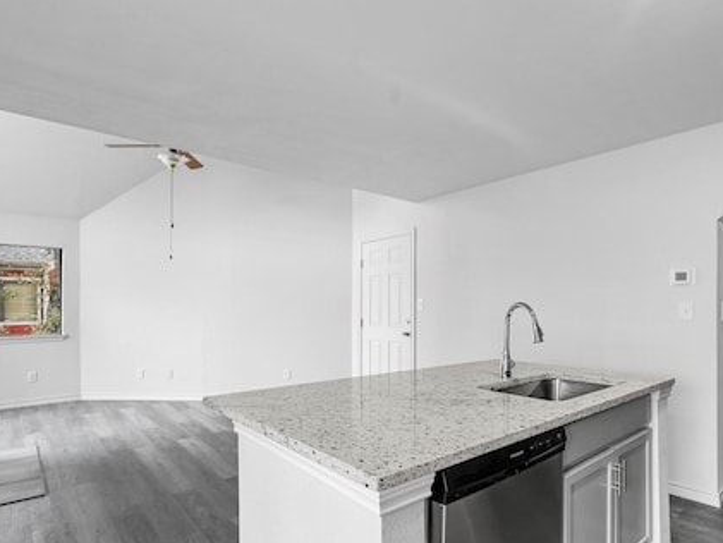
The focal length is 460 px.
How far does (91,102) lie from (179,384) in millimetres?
4295

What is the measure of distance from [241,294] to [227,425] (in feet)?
6.42

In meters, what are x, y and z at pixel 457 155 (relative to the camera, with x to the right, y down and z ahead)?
(0.72, -0.83, 3.40)

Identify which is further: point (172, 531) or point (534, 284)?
point (534, 284)

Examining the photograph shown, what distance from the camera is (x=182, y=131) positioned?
3.06 metres

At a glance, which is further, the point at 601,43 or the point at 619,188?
the point at 619,188

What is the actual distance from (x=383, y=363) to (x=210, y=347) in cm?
236

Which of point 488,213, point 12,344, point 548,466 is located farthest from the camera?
point 12,344

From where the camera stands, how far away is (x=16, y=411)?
5.57 metres

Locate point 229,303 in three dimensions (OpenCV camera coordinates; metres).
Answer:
(-1.70, 0.45, 6.13)

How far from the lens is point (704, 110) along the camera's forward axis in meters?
2.57

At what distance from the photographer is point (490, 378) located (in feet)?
7.24

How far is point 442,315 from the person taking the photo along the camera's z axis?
14.7ft

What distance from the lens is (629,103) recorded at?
2.52 metres

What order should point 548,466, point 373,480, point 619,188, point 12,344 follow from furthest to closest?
1. point 12,344
2. point 619,188
3. point 548,466
4. point 373,480

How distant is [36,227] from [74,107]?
13.6 ft

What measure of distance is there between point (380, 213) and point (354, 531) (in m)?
4.52

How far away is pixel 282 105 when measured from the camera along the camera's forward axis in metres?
2.69

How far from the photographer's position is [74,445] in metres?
4.22

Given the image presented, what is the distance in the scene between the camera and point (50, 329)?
6124mm

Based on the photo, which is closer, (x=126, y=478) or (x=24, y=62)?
(x=24, y=62)

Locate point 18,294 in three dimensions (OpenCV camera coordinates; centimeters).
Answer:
(-422, 32, 601)

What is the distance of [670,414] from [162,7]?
11.5 ft
